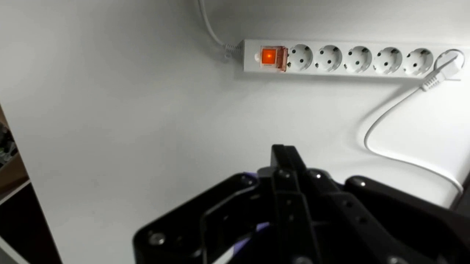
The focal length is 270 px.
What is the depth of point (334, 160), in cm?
50.6
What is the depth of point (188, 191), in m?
0.56
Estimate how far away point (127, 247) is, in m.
0.08
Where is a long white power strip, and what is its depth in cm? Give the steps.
Position in the image: (310, 58)
Edges: (355, 75), (356, 42)
Size in the image = sqrt((356 - 355)^2 + (75 - 42)^2) = 33 px
Physical size: about 4.8 cm
Distance = focal length * physical size / size in the image = 270 * 4.8 / 33 = 39.3 cm
